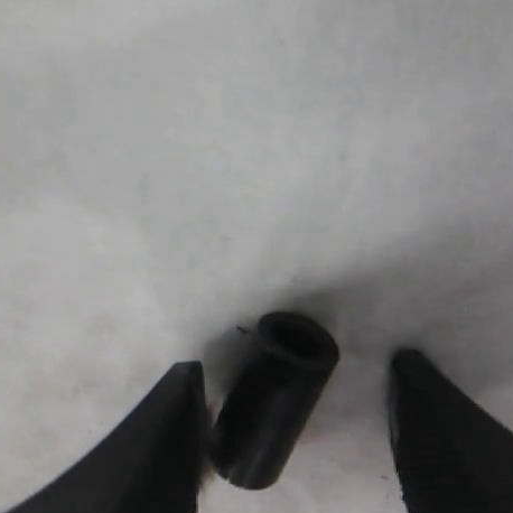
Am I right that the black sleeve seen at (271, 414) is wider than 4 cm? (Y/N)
N.
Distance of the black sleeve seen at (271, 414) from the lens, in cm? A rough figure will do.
11 cm.
